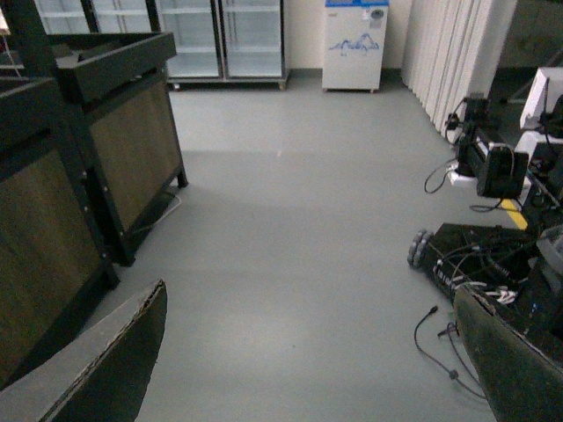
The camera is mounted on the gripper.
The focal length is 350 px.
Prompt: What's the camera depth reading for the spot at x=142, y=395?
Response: 3.4 inches

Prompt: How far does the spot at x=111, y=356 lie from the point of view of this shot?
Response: 2.8 inches

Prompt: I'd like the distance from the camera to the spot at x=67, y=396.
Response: 2.4 inches

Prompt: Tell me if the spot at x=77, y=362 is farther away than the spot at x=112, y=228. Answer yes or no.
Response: No

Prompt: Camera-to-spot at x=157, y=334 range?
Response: 3.7 inches

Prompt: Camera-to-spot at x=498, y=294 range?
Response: 37.6 inches

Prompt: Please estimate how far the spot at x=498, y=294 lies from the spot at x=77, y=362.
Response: 43.6 inches

